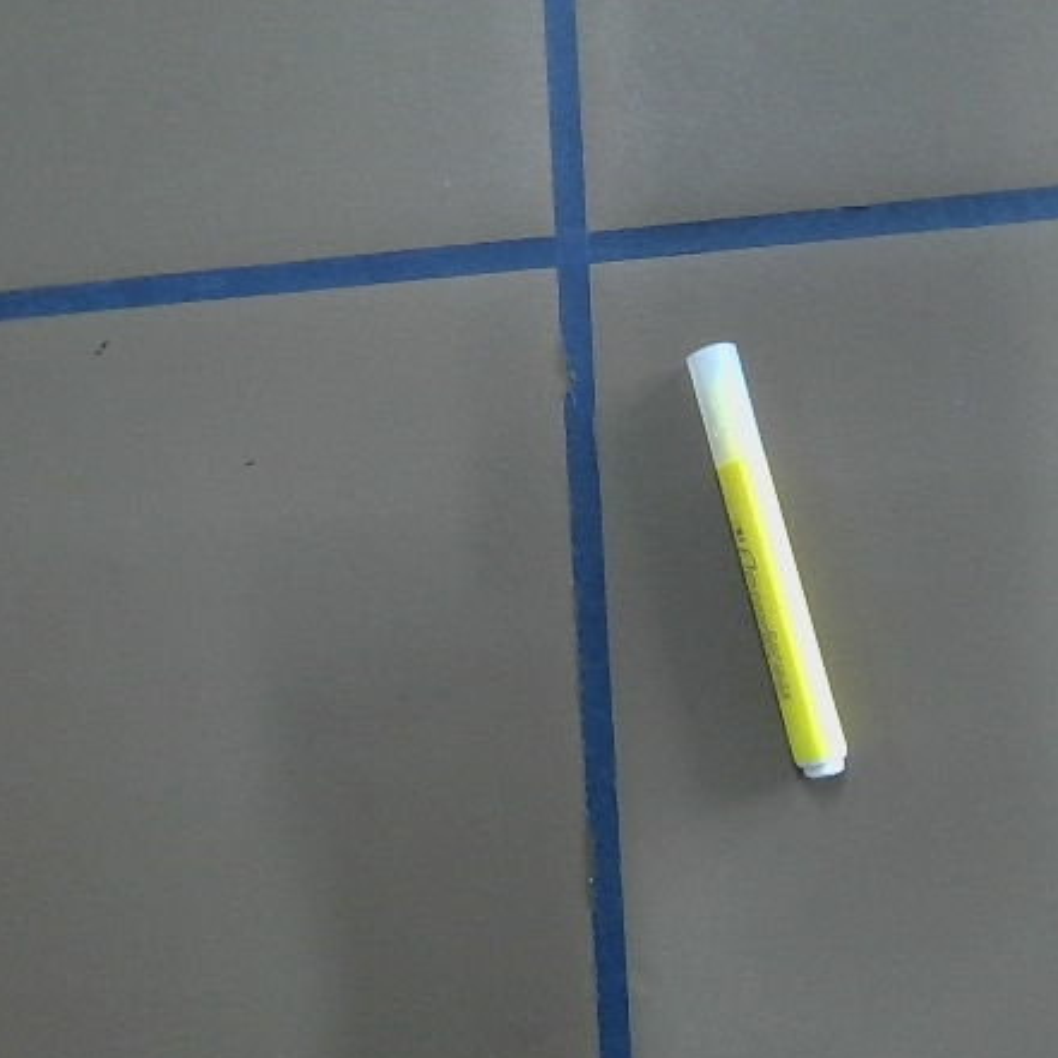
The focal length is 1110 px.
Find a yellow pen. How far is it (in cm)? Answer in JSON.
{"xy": [768, 567], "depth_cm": 33.0}
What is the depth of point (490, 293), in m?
0.356
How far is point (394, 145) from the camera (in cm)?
36.1
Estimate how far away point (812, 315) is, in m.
0.344
